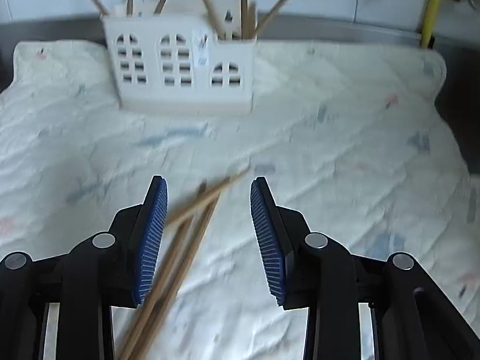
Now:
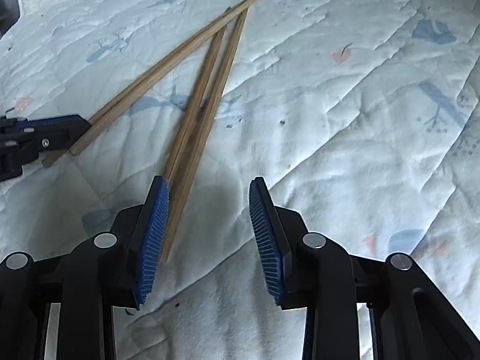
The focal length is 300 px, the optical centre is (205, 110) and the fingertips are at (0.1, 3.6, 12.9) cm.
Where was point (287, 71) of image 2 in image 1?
[236, 284]
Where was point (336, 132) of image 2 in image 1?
[256, 352]
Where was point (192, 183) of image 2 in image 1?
out of view
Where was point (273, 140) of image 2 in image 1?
[206, 352]
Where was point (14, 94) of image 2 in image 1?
out of view
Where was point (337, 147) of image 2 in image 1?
out of view
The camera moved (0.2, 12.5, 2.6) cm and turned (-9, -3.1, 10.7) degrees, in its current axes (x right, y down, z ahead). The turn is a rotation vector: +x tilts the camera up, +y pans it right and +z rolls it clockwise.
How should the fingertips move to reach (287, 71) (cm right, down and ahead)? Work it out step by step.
Match in image 1: (236, 284)
Lens distortion: too large to triangulate
Depth by eye ≈ 20.2 cm
Right of the camera ≈ 5.7 cm
Down from the camera ≈ -2.7 cm
Offset = (right, down, depth) - fingertips = (5.7, -2.7, 20.2) - (0.1, 3.6, 12.9) = (5.6, -6.3, 7.3) cm
Would the fingertips close on that exact spot? no
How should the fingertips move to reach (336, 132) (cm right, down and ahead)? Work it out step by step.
Match in image 1: (256, 352)
Lens distortion: too large to triangulate
Depth by eye ≈ 15.6 cm
Right of the camera ≈ 7.3 cm
Down from the camera ≈ 1.2 cm
Offset = (right, down, depth) - fingertips = (7.3, 1.2, 15.6) - (0.1, 3.6, 12.9) = (7.2, -2.4, 2.7) cm
Would the fingertips close on that exact spot? no
